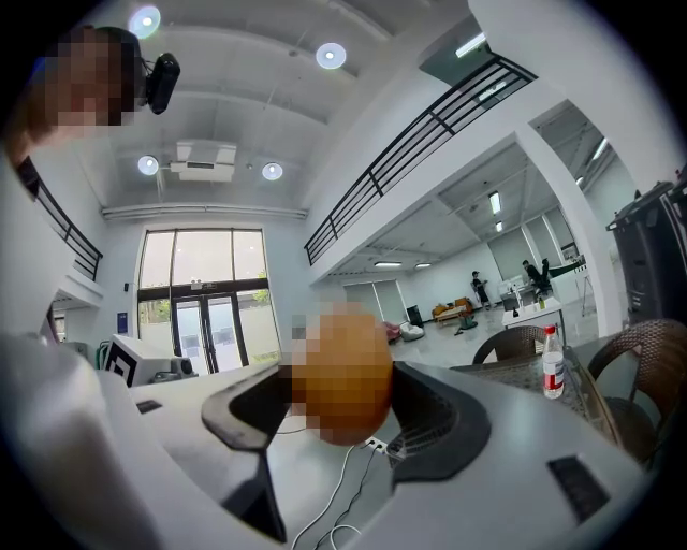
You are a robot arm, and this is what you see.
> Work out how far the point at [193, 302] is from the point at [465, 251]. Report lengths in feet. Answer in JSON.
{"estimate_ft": 28.1}
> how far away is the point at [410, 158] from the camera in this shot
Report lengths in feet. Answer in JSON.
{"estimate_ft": 7.0}
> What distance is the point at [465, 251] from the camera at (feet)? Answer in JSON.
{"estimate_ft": 17.6}
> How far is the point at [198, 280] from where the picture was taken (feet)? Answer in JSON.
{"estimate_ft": 10.0}
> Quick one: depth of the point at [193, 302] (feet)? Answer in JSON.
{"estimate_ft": 9.4}
